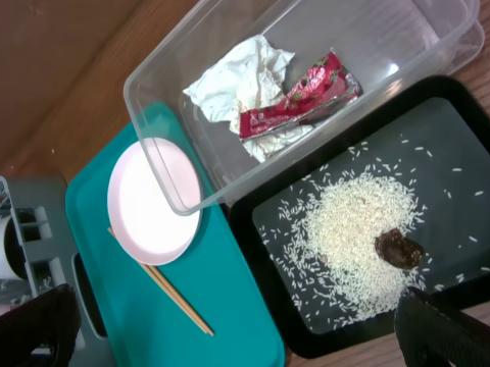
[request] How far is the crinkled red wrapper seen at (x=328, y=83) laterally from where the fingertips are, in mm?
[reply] 96 mm right
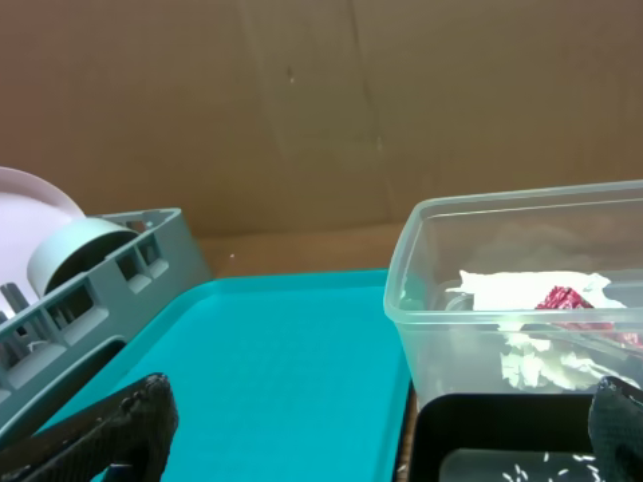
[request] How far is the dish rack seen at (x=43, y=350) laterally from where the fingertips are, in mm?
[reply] 298 mm left
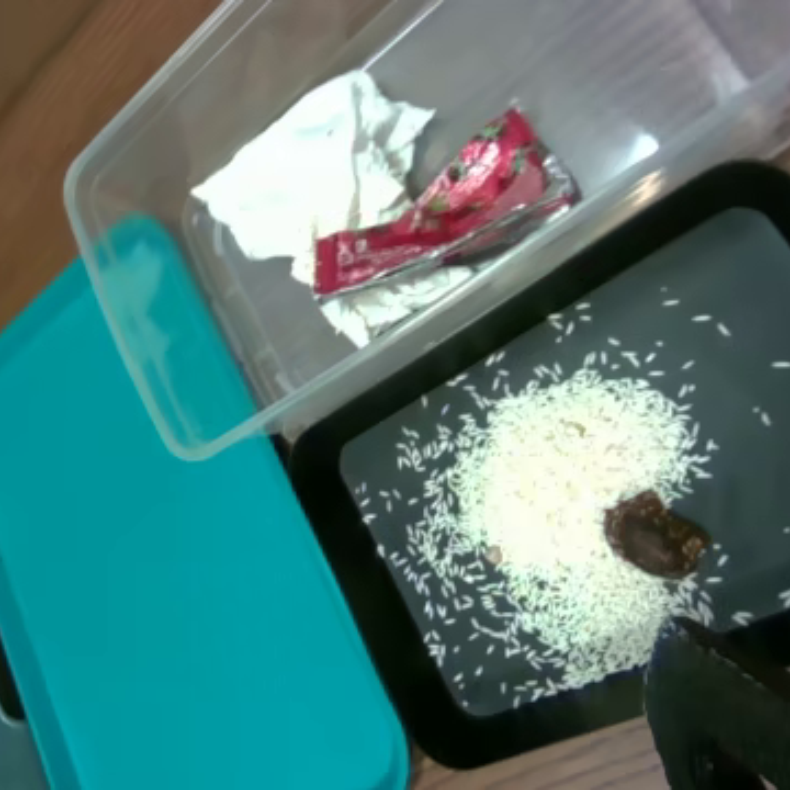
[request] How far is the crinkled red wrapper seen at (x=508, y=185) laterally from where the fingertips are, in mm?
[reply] 98 mm right
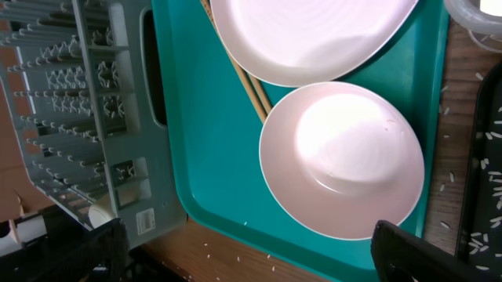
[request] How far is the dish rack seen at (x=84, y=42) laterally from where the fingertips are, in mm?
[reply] 180 mm left
